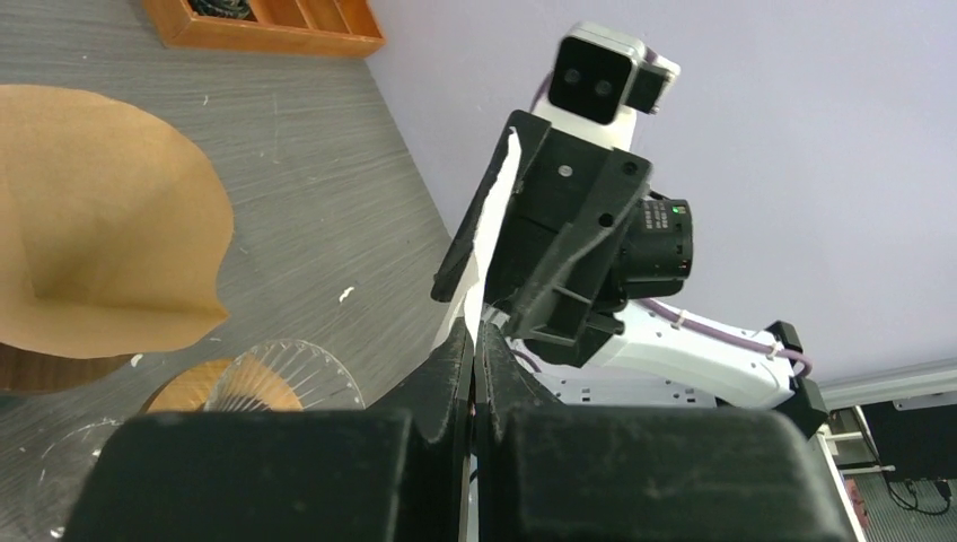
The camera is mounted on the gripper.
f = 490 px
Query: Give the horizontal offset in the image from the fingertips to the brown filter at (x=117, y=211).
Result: Left by 6.4 inches.
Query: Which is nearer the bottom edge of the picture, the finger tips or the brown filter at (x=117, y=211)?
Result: The finger tips.
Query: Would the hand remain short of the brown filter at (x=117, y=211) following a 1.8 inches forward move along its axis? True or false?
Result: True.
